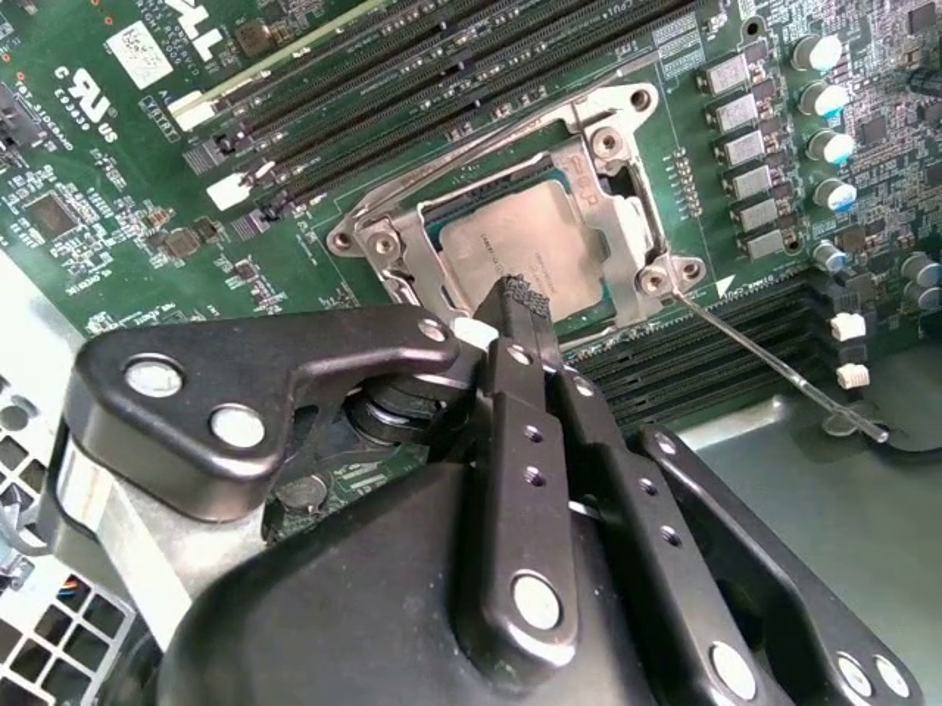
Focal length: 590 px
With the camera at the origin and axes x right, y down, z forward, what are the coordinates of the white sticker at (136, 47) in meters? (-0.086, -0.078, 0.149)
